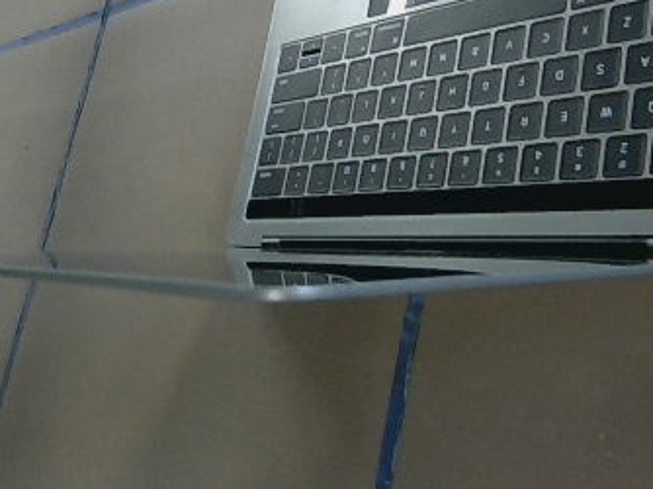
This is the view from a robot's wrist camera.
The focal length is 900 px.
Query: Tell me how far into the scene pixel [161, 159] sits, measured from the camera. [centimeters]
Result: Approx. 60 centimeters
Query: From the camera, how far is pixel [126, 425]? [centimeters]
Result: Approx. 55 centimeters
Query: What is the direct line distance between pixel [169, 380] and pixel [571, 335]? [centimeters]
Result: Approx. 26 centimeters
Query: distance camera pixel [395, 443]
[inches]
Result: Approx. 15 inches
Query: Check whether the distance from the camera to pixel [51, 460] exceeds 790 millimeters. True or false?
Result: False
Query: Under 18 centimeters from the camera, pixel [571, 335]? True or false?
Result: False
